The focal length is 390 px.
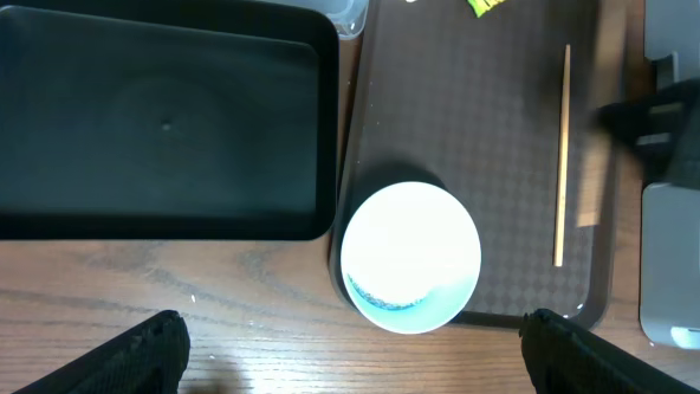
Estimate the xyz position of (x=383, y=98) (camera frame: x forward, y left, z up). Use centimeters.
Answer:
(35.6, -3.1, 9.1)

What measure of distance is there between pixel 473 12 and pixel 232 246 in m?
0.329

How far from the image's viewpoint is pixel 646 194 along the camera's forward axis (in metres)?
0.428

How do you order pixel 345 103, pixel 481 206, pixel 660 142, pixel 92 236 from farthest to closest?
1. pixel 481 206
2. pixel 345 103
3. pixel 92 236
4. pixel 660 142

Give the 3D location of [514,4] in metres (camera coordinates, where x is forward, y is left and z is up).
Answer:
(0.404, -0.176, 0.206)

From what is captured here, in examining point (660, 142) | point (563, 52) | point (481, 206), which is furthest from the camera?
point (563, 52)

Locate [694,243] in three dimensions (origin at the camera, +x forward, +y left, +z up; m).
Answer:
(0.379, -0.346, -0.046)

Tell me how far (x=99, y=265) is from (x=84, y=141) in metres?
0.096

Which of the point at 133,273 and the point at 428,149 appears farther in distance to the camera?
the point at 428,149

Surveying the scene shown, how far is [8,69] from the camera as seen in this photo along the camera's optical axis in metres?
0.285

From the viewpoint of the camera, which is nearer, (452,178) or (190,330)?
(190,330)

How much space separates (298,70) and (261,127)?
61 mm

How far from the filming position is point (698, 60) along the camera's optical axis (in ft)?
1.301

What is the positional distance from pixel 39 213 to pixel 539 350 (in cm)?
33.7

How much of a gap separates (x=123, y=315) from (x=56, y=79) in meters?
0.187

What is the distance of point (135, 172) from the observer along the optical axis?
0.302m

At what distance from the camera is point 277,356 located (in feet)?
1.045

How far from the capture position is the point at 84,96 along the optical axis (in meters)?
0.296

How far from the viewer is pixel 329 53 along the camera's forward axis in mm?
328

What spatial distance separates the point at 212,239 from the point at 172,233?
0.041 m

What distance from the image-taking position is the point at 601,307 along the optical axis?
0.394 m

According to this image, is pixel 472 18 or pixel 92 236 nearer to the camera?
pixel 92 236

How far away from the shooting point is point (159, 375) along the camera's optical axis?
0.083 m
